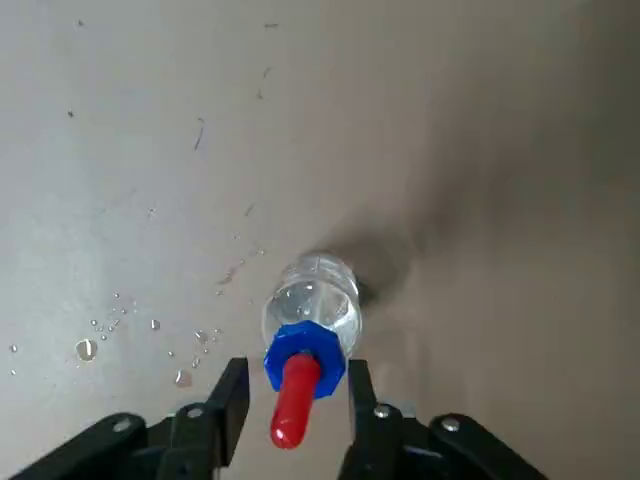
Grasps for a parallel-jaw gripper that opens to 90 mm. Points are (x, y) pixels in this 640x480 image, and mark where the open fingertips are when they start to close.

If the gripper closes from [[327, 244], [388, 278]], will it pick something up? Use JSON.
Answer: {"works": false, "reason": "misses"}

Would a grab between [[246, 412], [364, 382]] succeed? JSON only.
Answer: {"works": true}

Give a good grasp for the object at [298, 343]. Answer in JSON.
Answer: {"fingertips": [[242, 360], [359, 384]]}

